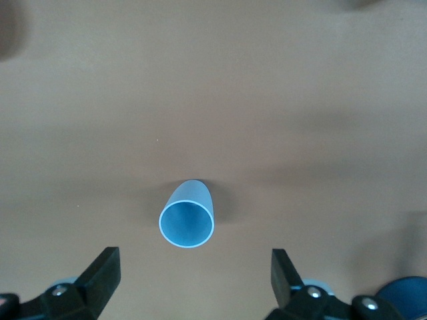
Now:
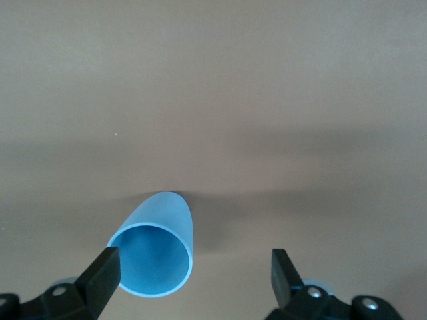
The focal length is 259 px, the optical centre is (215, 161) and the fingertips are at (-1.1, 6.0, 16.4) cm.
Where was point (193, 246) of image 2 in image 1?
[213, 217]
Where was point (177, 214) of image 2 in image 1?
[202, 195]
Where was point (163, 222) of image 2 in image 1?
[193, 199]
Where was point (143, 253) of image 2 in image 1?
[181, 220]
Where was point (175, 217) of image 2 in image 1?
[201, 197]
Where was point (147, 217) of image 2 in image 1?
[182, 197]
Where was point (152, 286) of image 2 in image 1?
[187, 241]
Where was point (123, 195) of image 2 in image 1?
[162, 182]
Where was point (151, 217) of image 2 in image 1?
[185, 196]
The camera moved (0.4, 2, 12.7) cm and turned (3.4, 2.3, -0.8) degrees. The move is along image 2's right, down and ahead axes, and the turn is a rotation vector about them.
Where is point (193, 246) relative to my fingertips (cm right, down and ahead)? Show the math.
Match in image 1: (213, 217)
Lens distortion: small, but there's too little parallax to triangulate reliably
Depth by eye ≈ 24.7 cm
Right of the camera = (x - centre x) × depth / focal length = (193 - 215) × 24.7 / 259 = -2.1 cm
Down from the camera = (y - centre y) × depth / focal length = (246 - 161) × 24.7 / 259 = 8.1 cm
Offset = (right, down, depth) - fingertips = (-2.1, 8.1, 24.7) - (-1.1, 6.0, 16.4) = (-1.0, 2.1, 8.3) cm
If I closed now, would that point be between the fingertips? no
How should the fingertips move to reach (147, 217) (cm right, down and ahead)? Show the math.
Match in image 1: (182, 197)
Lens distortion: small, but there's too little parallax to triangulate reliably
Depth by eye ≈ 23.6 cm
Right of the camera = (x - centre x) × depth / focal length = (147 - 215) × 23.6 / 259 = -6.2 cm
Down from the camera = (y - centre y) × depth / focal length = (217 - 161) × 23.6 / 259 = 5.1 cm
Offset = (right, down, depth) - fingertips = (-6.2, 5.1, 23.6) - (-1.1, 6.0, 16.4) = (-5.1, -0.9, 7.2) cm
If I closed now, would that point be between the fingertips? no
